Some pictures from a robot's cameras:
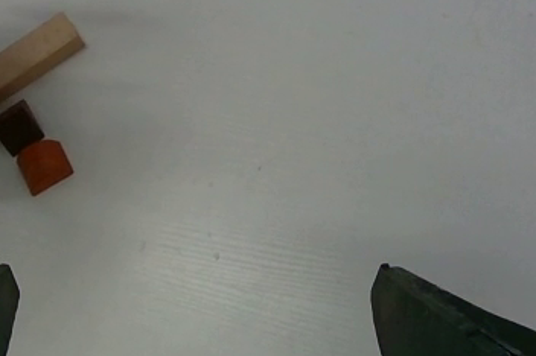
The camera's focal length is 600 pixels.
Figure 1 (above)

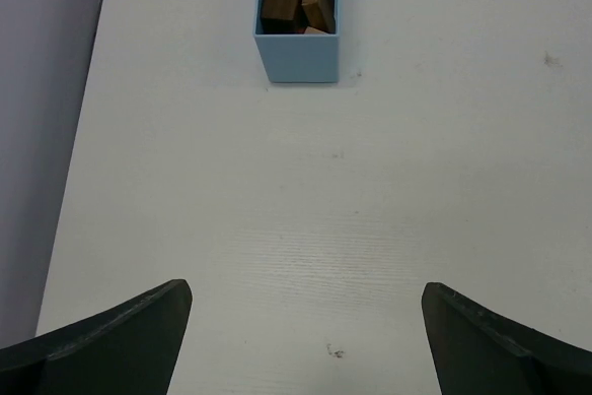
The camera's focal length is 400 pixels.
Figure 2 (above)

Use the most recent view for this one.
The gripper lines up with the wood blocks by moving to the left.
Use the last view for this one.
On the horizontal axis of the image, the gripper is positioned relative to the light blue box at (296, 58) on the right.
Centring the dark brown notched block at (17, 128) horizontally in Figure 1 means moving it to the right.
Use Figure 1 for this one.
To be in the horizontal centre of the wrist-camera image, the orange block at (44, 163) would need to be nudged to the right.
